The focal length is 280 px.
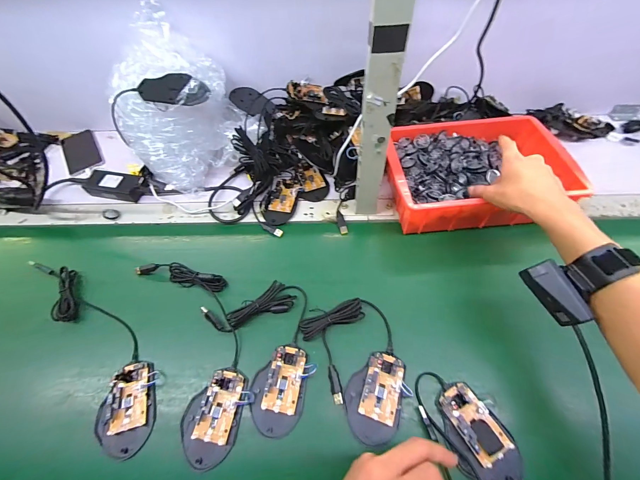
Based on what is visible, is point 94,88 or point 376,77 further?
point 94,88

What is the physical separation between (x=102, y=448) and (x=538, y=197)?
2.075 ft

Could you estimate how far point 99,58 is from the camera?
27.34 inches

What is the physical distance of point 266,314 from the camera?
1.428 ft

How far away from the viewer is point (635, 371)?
10.43 inches

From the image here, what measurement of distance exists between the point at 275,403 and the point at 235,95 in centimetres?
58.4

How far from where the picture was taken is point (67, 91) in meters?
0.67

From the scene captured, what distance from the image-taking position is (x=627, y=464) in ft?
1.09

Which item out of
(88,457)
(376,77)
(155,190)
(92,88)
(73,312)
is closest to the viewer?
(376,77)

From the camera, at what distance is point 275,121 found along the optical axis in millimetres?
560

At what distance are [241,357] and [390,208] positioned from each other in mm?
361

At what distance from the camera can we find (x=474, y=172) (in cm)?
48.7

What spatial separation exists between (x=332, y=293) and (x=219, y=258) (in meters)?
0.21

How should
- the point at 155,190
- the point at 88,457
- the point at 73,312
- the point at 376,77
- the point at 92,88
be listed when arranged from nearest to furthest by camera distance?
the point at 376,77 → the point at 88,457 → the point at 73,312 → the point at 155,190 → the point at 92,88

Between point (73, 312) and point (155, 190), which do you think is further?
point (155, 190)

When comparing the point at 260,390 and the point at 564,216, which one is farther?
the point at 260,390

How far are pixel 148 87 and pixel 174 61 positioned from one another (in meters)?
0.07

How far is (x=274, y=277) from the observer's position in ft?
1.54

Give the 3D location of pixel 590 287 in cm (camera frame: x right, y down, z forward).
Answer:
(28.6, 5.0, 29.4)

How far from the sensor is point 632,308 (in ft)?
0.87

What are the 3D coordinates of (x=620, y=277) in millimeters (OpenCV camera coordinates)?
(295, 36, 274)

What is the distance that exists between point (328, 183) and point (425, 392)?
0.40 metres

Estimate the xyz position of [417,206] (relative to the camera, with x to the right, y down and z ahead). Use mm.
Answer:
(150, -51, 428)
